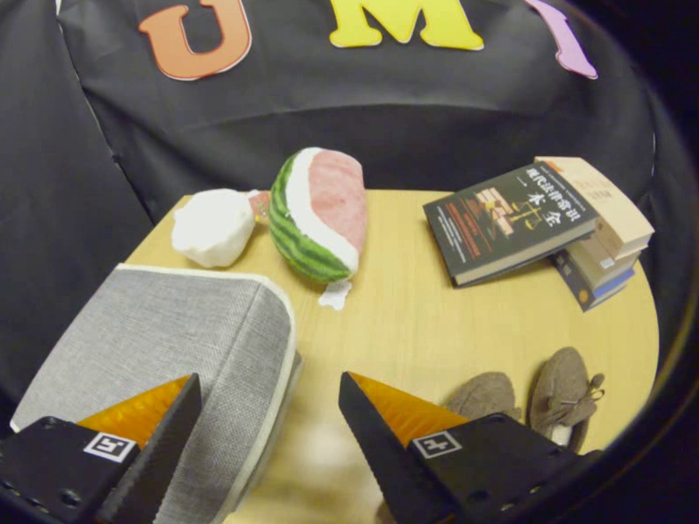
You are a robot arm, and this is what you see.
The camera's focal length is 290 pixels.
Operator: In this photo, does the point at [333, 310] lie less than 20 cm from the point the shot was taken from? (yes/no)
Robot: No.
